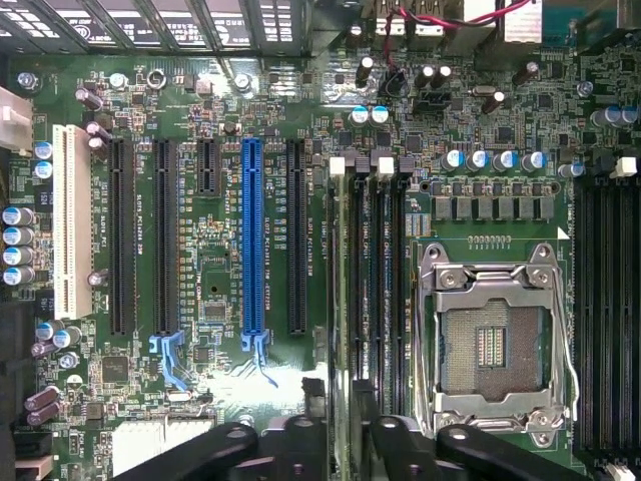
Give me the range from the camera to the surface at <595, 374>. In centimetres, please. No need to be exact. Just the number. 20
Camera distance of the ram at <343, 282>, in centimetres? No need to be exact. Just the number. 19
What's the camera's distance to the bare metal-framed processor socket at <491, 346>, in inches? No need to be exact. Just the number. 8
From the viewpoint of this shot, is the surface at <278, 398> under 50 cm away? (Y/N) Y
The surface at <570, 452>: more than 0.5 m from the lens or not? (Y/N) N
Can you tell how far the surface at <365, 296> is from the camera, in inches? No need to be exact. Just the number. 8
